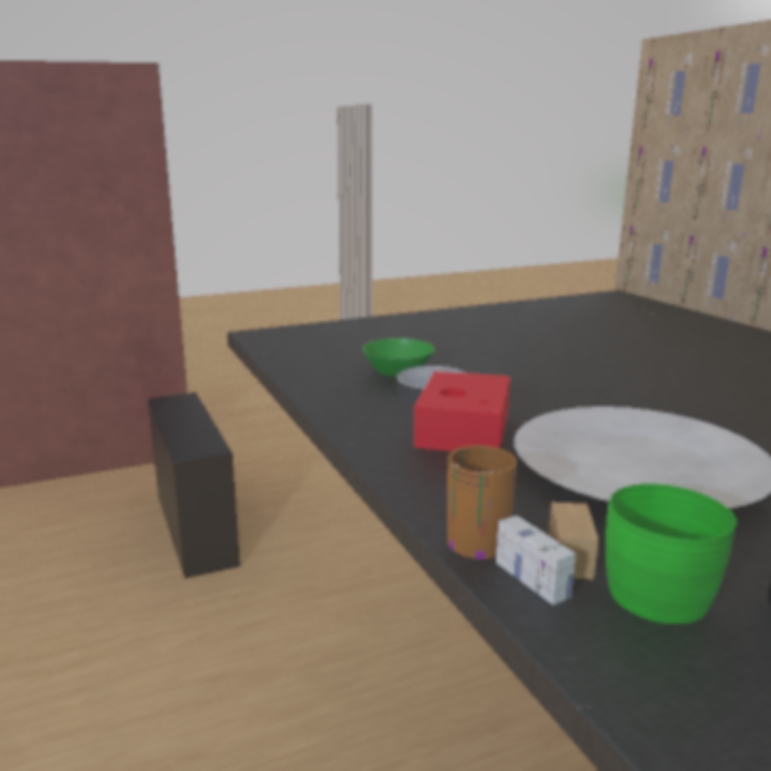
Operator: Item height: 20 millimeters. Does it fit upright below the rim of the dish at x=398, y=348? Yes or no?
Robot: yes
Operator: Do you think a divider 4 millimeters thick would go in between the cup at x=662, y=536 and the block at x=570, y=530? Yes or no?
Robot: yes
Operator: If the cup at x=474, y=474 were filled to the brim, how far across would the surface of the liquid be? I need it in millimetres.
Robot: 51 millimeters
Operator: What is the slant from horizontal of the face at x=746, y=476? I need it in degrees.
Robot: 13 deg
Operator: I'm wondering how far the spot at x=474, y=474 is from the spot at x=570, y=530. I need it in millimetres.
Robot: 88 millimeters
